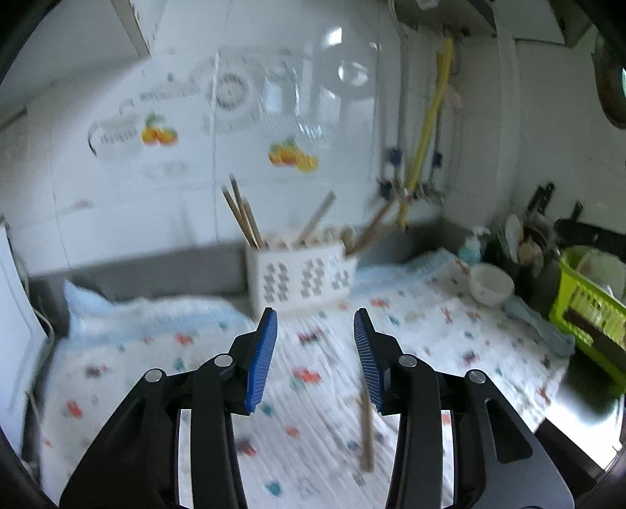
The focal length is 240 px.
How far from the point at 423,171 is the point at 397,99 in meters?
0.199

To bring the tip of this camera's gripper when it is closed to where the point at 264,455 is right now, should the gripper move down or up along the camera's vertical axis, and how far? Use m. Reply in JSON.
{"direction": "down", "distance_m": 0.188}

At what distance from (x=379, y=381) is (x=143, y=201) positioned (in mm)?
422

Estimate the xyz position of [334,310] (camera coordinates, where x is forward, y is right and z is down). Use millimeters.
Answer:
(449, 37, 108)

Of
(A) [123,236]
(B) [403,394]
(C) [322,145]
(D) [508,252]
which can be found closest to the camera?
(B) [403,394]

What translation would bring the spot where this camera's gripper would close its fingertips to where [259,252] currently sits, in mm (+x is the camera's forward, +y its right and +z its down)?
(205, -79, -36)

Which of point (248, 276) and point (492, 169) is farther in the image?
point (492, 169)

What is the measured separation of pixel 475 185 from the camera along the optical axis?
22.24 inches

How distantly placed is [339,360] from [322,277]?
140 mm

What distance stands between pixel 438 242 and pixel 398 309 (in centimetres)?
36.5

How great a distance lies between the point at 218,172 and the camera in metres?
0.371

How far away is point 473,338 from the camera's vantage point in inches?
14.58

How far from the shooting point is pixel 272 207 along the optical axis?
445mm

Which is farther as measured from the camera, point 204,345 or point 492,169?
point 492,169

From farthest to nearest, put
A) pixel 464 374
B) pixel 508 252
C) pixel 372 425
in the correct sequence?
pixel 508 252 > pixel 464 374 > pixel 372 425

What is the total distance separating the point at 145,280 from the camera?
35.8 cm

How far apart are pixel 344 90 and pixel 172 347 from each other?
0.564 meters

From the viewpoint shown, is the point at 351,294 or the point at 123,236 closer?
the point at 123,236

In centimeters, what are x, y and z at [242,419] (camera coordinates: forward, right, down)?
(23.3, -8.8, 20.2)

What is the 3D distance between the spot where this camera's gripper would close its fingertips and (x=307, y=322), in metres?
0.296

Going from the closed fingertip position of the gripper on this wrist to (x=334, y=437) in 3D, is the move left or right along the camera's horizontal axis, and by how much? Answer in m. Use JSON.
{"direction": "right", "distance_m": 0.023}

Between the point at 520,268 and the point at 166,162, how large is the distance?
79.8 cm

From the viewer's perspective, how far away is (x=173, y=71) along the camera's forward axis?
0.254 meters

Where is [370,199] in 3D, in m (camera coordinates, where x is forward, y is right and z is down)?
(0.544, 0.128, -0.125)

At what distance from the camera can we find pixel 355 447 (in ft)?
0.685

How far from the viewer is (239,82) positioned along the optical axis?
31.7 centimetres

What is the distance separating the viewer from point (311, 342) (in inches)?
14.47
